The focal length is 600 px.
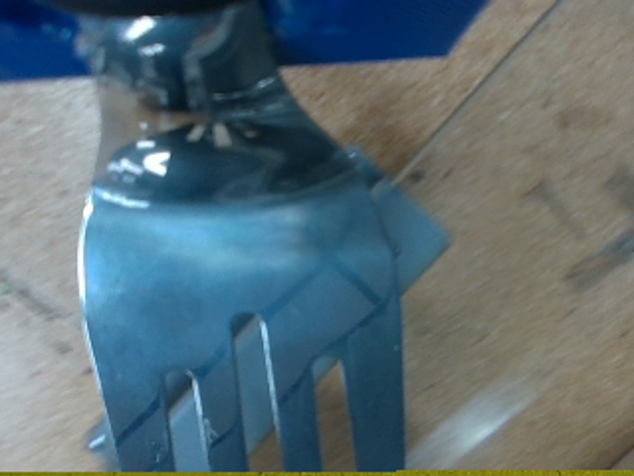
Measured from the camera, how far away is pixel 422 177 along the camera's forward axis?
0.21 metres

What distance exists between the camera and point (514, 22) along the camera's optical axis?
19.7cm

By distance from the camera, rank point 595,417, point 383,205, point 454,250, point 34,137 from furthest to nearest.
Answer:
point 595,417 > point 454,250 > point 34,137 > point 383,205

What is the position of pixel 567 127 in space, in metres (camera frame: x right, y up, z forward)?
(0.082, 0.037, 0.208)

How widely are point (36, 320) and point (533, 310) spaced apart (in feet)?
0.58

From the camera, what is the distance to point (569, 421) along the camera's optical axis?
0.24 meters

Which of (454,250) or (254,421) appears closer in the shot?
(254,421)

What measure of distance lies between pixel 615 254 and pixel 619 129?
0.05 meters

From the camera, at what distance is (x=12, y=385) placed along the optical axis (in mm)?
218

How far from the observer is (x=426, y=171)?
208 millimetres

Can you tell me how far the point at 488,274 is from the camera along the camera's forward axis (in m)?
0.22

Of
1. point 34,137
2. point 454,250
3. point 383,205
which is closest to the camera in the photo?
point 383,205

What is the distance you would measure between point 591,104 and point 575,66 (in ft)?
0.05

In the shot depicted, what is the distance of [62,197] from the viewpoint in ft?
0.65

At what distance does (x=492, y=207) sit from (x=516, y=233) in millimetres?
13

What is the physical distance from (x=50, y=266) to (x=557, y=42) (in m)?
0.18

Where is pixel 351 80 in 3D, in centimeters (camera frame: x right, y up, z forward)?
(0.8, 5.0, 19.7)

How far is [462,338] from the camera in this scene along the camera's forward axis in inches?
8.95

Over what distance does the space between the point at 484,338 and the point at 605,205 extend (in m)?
0.06

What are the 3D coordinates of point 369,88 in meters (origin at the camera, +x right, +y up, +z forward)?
(0.014, 0.048, 0.198)

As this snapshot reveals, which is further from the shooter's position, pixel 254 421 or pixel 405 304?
pixel 405 304

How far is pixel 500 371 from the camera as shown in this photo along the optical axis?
233 millimetres

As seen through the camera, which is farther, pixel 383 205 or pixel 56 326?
pixel 56 326
